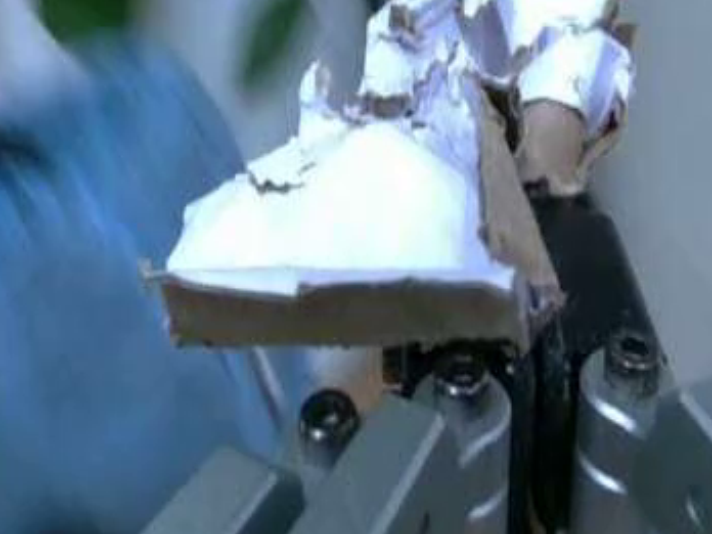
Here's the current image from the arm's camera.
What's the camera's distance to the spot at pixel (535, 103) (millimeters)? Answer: 132 mm, roughly.
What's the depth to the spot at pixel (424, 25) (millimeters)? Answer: About 138 mm.
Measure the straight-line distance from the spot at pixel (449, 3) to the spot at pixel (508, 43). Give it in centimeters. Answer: Somewhere around 1.5 cm.
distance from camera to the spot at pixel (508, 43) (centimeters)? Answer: Roughly 13.6 cm from the viewpoint.
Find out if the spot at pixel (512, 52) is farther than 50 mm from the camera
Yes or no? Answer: yes
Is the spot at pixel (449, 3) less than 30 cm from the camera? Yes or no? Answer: yes
